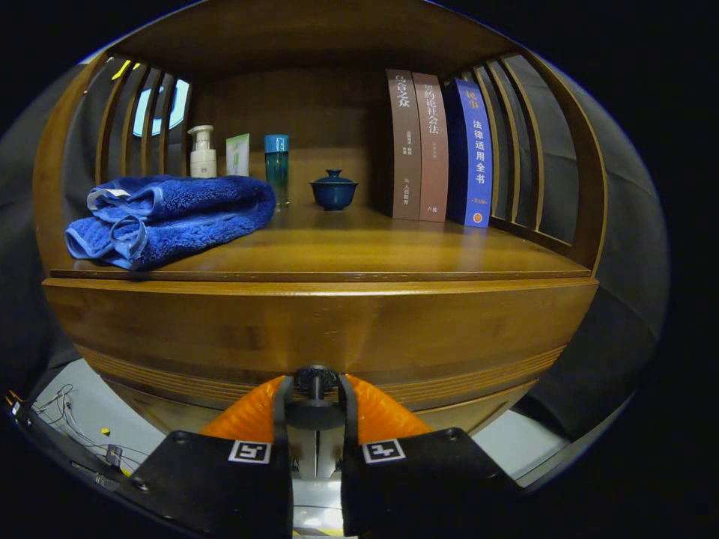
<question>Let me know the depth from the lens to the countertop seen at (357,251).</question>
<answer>166 mm</answer>
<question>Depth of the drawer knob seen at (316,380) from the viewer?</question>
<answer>118 mm</answer>
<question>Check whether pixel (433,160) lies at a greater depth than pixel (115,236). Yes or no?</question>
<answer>Yes</answer>
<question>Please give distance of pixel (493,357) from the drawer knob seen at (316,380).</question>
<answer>123 mm</answer>
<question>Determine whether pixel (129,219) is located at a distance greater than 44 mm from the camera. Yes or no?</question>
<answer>Yes</answer>
